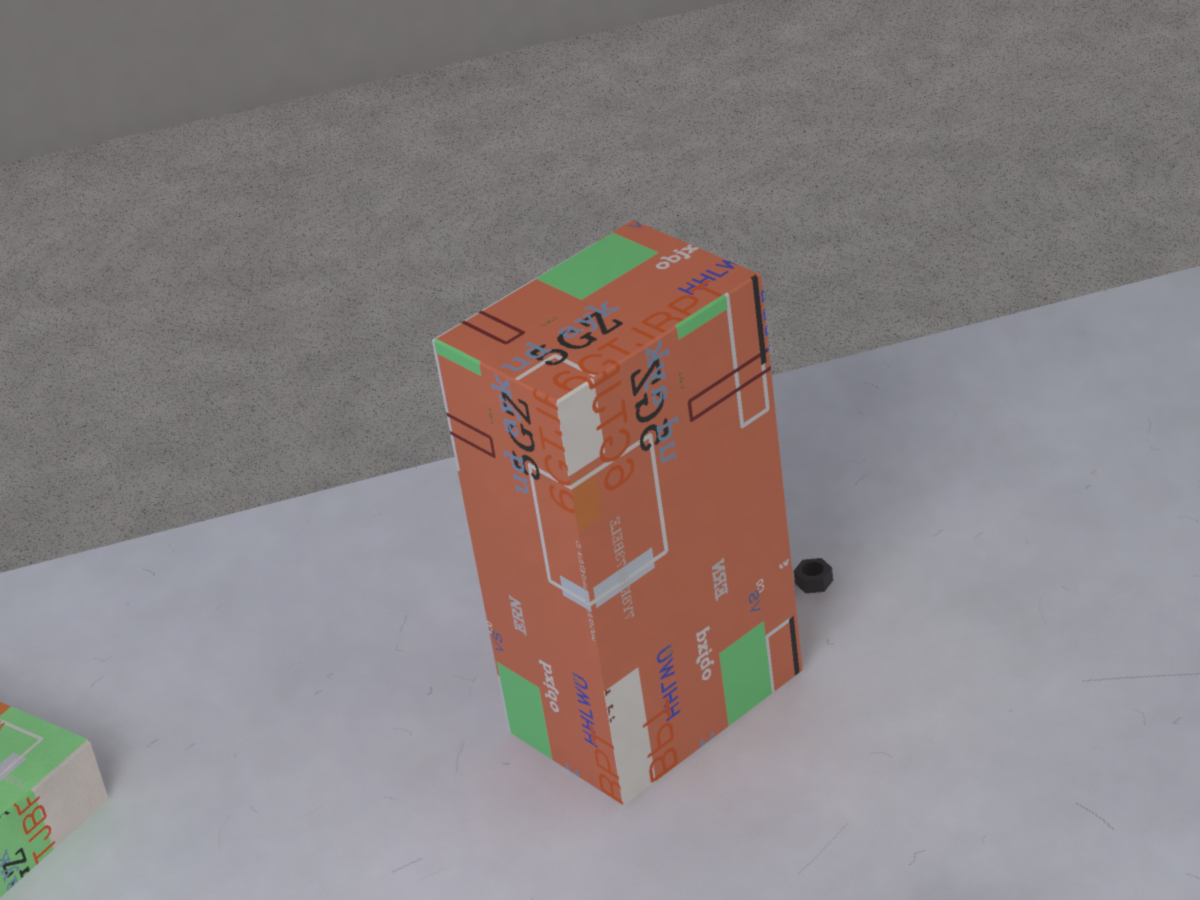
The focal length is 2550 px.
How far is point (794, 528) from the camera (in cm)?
101.0
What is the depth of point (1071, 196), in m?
2.827
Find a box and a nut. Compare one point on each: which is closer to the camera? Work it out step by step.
Box: pixel (625, 503), depth ≈ 83.4 cm
Nut: pixel (813, 575), depth ≈ 98.4 cm
Depths: 83.4 < 98.4
Answer: box
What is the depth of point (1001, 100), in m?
3.024
